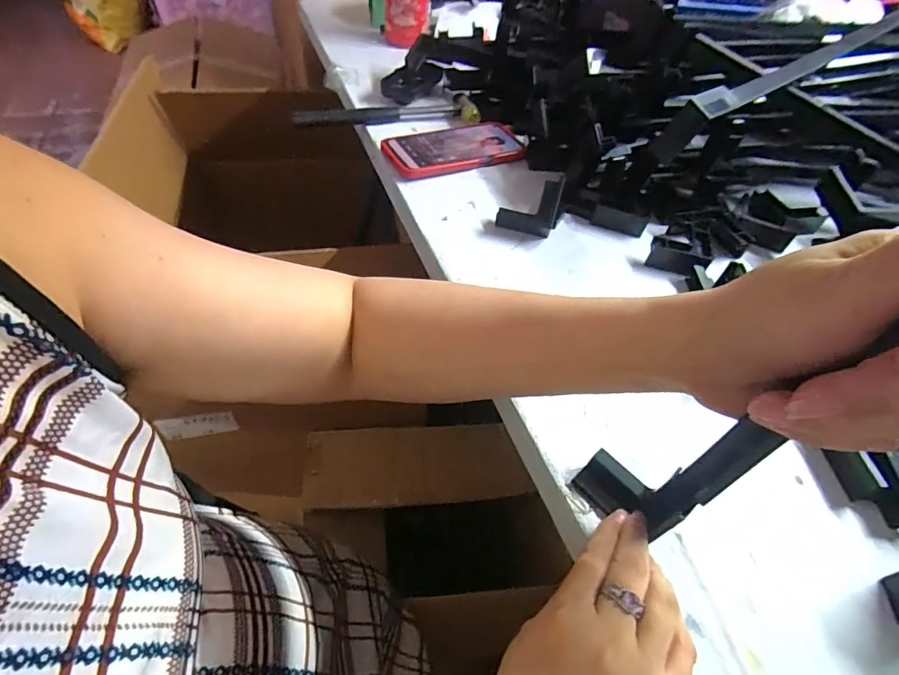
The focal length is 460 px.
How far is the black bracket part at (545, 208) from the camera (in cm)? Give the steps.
Edges: (496, 213), (561, 213)
True span ≈ 6.5 cm
Span in pixels = 561 − 496 = 65 px
Distance = focal length × true span ÷ span in pixels = 460 × 6.5 ÷ 65 = 46.0 cm
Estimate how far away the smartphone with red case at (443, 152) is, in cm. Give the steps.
Edges: (388, 161), (518, 140)
True span ≈ 15.6 cm
Span in pixels = √((518 − 388)² + (161 − 140)²) = 132 px
Distance = focal length × true span ÷ span in pixels = 460 × 15.6 ÷ 132 = 54.4 cm
